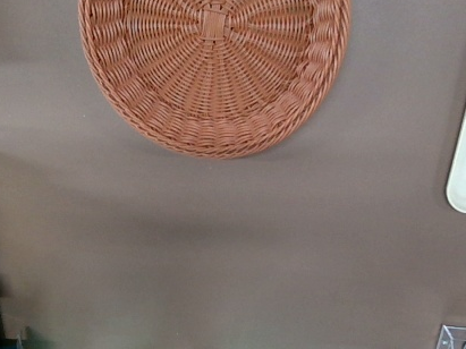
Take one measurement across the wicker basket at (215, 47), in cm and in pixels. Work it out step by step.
Real size ≈ 28.5 cm
Edges: (85, 54), (342, 54)
Apparent size = 342 − 85 = 257 px
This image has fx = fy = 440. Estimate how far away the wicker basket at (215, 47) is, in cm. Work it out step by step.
Distance from the camera = focal length × real size ÷ apparent size = 440 × 28.5 ÷ 257 = 48.8 cm
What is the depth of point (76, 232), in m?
0.647
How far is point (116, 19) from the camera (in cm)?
50.9
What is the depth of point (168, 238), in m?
0.636
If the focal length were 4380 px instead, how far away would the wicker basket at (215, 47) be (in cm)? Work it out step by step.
Distance from the camera = focal length × real size ÷ apparent size = 4380 × 28.5 ÷ 257 = 485.7 cm
